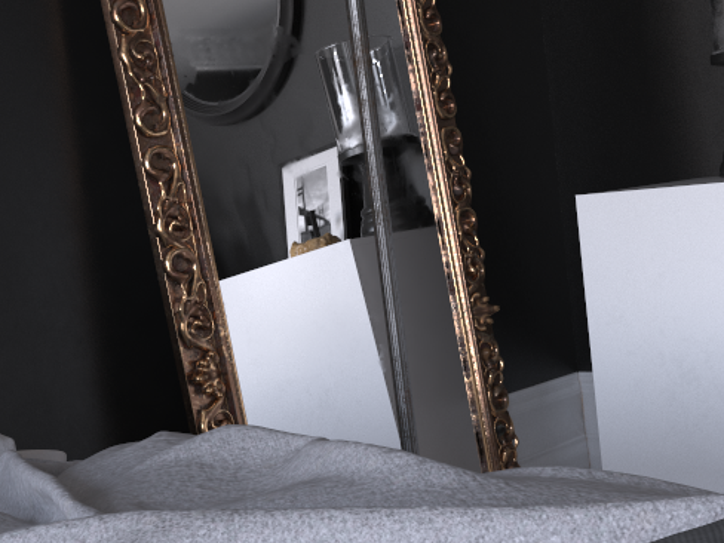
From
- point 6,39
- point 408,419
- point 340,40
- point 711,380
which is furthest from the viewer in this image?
point 340,40

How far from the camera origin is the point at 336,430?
9.94 feet

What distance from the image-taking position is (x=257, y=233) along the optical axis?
2.95m

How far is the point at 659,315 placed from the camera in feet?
9.81

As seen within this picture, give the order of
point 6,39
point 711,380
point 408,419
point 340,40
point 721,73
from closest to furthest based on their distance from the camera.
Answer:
point 408,419 < point 6,39 < point 711,380 < point 340,40 < point 721,73

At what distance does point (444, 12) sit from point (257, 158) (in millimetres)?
904

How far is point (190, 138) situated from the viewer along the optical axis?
2860 millimetres

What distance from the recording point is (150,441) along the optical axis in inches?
62.7

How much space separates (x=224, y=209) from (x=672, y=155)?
55.3 inches

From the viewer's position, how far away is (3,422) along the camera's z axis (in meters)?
2.66

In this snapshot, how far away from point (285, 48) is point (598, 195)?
2.59 ft

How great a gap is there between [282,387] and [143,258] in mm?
405

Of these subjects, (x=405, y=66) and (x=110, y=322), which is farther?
(x=405, y=66)

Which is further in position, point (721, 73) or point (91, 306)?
point (721, 73)

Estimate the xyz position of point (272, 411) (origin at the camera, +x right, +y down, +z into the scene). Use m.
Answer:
(-0.20, 0.31, 2.91)

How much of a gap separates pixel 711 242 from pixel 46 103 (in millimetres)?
1425

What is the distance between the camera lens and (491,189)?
373 centimetres

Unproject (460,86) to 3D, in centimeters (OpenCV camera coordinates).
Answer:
(27, -50, 366)

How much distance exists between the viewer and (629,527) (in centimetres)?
92

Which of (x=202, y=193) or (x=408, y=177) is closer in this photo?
(x=202, y=193)

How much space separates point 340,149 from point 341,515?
7.38 ft

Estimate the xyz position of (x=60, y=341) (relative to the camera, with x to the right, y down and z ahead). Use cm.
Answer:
(-61, 15, 275)

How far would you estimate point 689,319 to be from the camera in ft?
9.63
